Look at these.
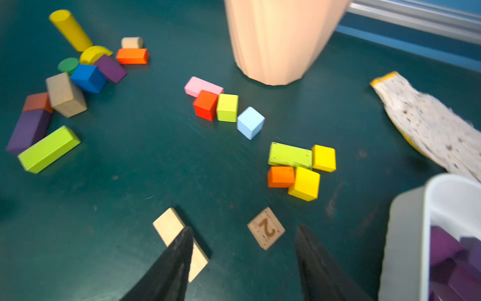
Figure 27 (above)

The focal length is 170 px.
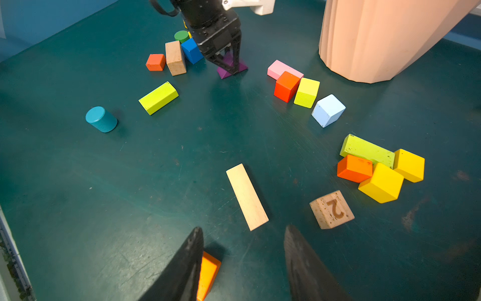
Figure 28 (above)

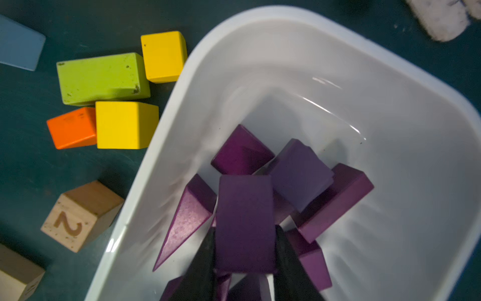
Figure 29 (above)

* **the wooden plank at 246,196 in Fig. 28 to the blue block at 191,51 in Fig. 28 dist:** 0.282 m
